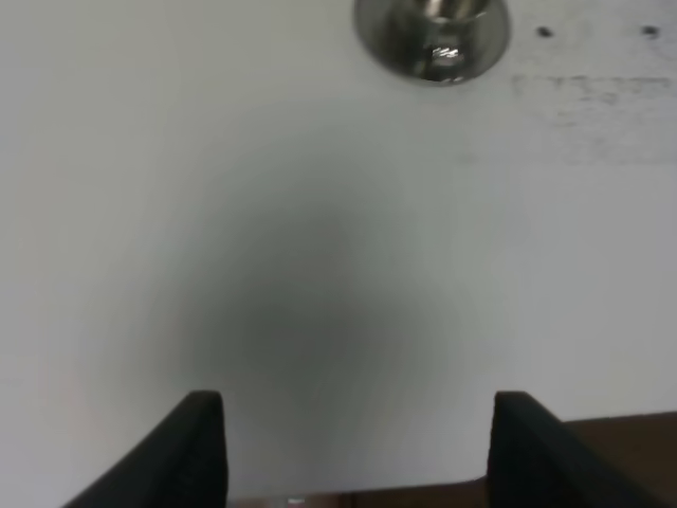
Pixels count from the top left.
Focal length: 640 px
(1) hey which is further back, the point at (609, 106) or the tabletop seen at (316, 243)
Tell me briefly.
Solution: The point at (609, 106) is deeper.
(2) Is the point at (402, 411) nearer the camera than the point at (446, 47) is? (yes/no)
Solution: Yes.
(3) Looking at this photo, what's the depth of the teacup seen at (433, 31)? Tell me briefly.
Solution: About 382mm from the camera.
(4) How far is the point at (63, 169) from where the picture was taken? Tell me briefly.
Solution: Maybe 362mm.
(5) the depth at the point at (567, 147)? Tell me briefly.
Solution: The depth is 401mm.
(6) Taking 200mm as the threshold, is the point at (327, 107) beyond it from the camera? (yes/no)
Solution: Yes.
